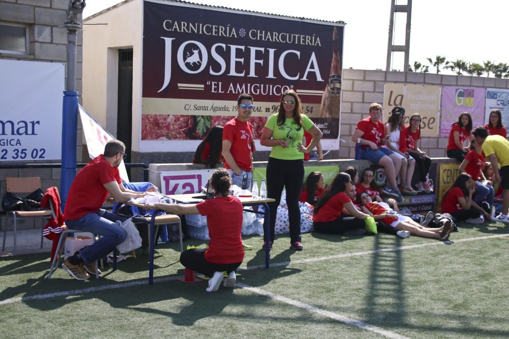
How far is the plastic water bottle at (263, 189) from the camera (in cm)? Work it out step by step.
Endpoints: (263, 179), (263, 198)
Actual size: about 23.6 cm
Size in pixels = 198 - 179 = 19 px
Focal length: about 620 px
Distance from the camera = focal length * actual size / size in pixels = 620 * 23.6 / 19 = 770.1 cm
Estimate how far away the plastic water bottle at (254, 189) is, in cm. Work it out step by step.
Endpoints: (255, 179), (255, 198)
Actual size: about 23.0 cm
Size in pixels = 198 - 179 = 19 px
Distance from the camera = focal length * actual size / size in pixels = 620 * 23.0 / 19 = 750.5 cm
